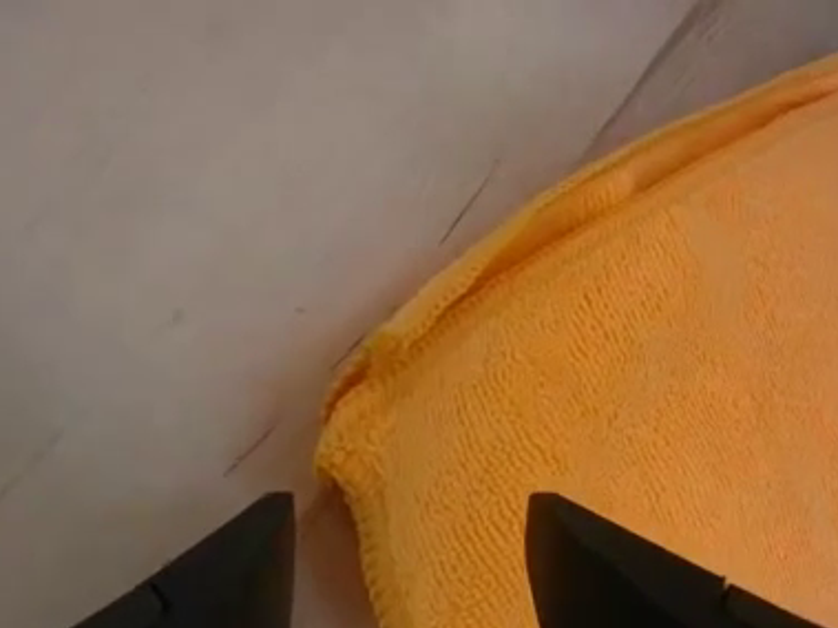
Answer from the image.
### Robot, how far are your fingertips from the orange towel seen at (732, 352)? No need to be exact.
120 mm

